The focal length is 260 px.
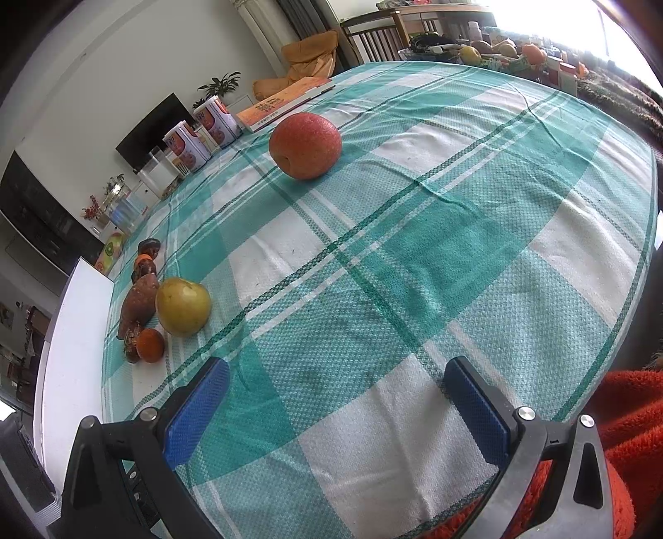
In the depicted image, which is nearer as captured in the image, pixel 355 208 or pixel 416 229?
pixel 416 229

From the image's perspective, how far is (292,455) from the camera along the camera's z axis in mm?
114

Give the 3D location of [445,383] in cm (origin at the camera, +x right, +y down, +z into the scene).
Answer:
(5.2, 4.6, 10.5)

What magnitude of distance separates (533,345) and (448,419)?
57 millimetres

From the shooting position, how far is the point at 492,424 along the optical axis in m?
0.06

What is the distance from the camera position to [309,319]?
156mm

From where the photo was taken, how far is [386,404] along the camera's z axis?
4.41 inches

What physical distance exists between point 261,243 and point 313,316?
0.314ft

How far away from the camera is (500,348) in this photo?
103mm

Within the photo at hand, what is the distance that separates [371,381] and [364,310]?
0.04m

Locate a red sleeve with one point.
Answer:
[630,414]

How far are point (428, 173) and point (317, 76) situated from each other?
1771mm

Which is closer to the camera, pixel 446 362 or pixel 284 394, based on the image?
pixel 446 362

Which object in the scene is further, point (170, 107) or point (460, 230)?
point (170, 107)

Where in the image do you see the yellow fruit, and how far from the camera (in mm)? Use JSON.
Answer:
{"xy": [183, 306], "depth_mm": 167}

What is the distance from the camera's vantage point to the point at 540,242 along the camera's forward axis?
0.12 metres

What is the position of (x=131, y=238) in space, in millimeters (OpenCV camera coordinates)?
(-501, -115, 472)

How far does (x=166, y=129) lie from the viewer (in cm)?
190.0

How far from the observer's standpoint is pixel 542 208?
0.13m

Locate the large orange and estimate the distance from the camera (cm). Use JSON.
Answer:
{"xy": [305, 145], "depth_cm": 20.0}
